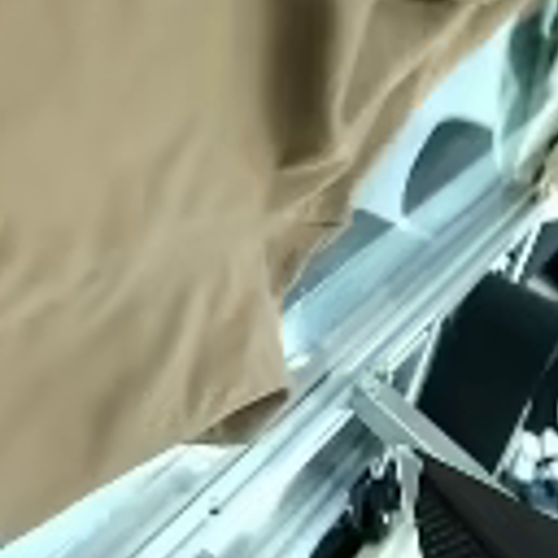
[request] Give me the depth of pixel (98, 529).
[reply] 41.8cm
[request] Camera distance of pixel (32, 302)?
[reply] 27.6cm
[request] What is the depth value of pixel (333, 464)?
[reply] 66.6cm
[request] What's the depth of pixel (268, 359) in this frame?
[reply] 40.4cm
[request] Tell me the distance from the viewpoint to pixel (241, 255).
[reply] 37.9cm
